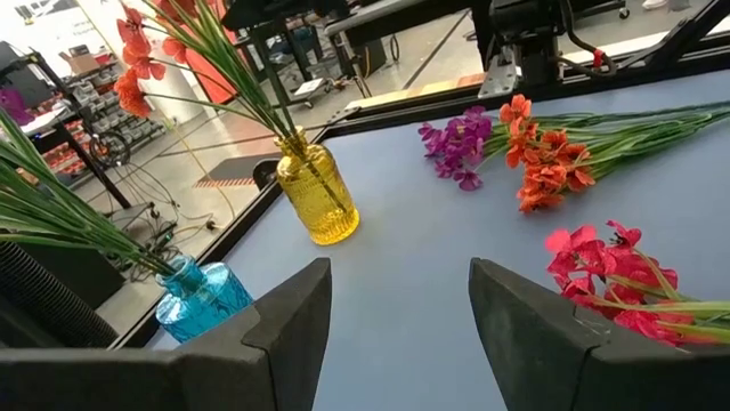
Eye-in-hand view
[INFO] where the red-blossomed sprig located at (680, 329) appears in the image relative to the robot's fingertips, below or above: below
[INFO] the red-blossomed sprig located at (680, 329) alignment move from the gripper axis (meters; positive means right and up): (0.155, -0.070)
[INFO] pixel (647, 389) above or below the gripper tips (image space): below
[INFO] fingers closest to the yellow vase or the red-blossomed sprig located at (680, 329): red-blossomed sprig
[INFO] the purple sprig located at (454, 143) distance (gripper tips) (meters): 0.374
